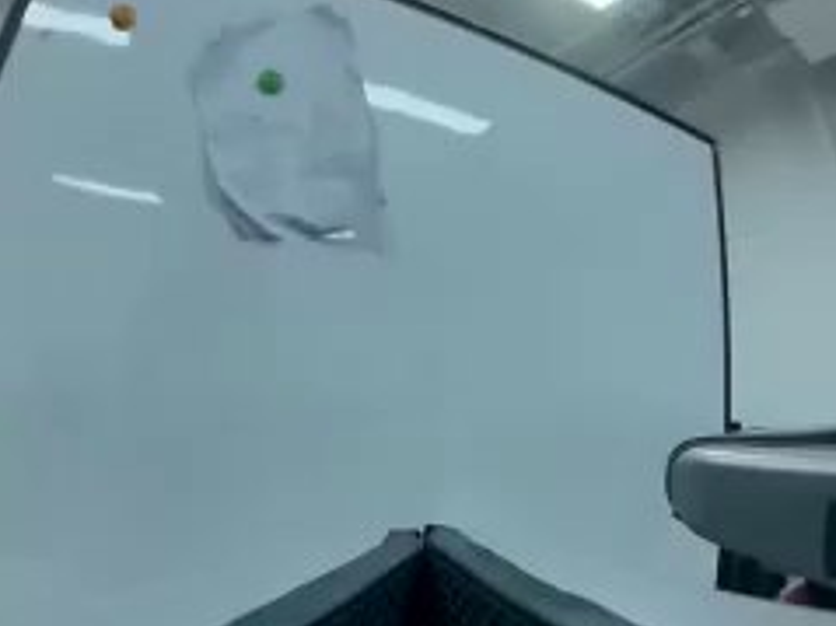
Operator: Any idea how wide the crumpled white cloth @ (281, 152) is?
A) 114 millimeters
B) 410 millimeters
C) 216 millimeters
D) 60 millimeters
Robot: C
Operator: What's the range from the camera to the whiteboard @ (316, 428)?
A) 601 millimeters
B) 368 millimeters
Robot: A
